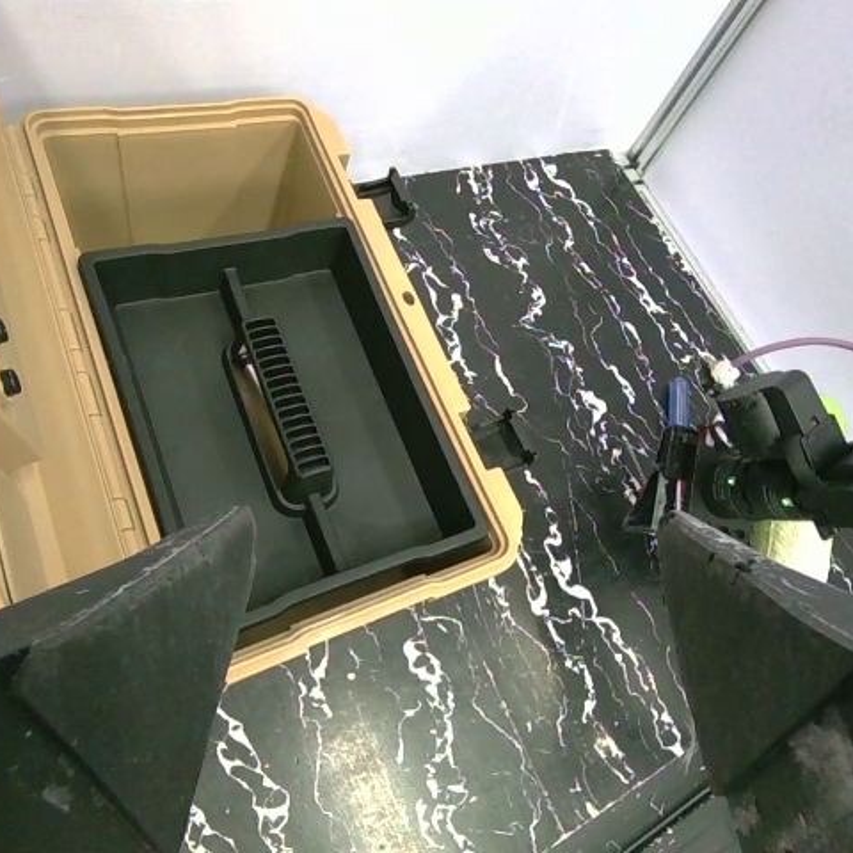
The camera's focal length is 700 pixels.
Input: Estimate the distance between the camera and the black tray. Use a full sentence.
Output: The photo places the black tray at a depth of 48.3 centimeters.
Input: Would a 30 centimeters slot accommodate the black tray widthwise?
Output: Yes.
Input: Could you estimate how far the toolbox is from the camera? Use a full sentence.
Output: The distance from the camera to the toolbox is 51.9 centimeters.
